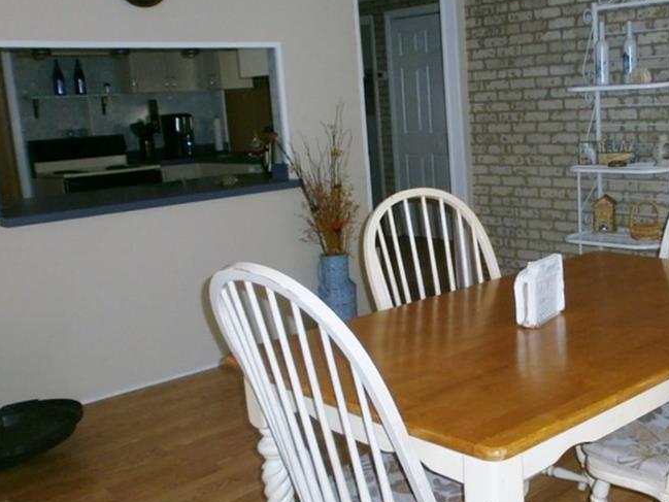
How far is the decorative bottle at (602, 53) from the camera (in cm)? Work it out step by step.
Endpoints: (601, 21), (602, 85)
Physical span ≈ 33.7 cm
Span in pixels = sqrt((602 - 601)^2 + (85 - 21)^2) = 64 px
Focal length ≈ 870 px
Distance from the camera = focal length * physical span / span in pixels = 870 * 33.7 / 64 = 458.1 cm
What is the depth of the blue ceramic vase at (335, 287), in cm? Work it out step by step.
Endpoints: (341, 253), (344, 321)
Physical span ≈ 35.1 cm
Span in pixels = sqrt((344 - 341)^2 + (321 - 253)^2) = 68 px
Distance from the camera = focal length * physical span / span in pixels = 870 * 35.1 / 68 = 449.1 cm
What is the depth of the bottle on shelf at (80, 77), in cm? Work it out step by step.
Endpoints: (77, 58), (81, 95)
Physical span ≈ 27.1 cm
Span in pixels = sqrt((81 - 77)^2 + (95 - 58)^2) = 37 px
Distance from the camera = focal length * physical span / span in pixels = 870 * 27.1 / 37 = 637.2 cm
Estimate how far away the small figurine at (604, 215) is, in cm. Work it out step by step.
Endpoints: (605, 194), (605, 232)
Physical span ≈ 21.0 cm
Span in pixels = 232 - 194 = 38 px
Distance from the camera = focal length * physical span / span in pixels = 870 * 21.0 / 38 = 480.8 cm
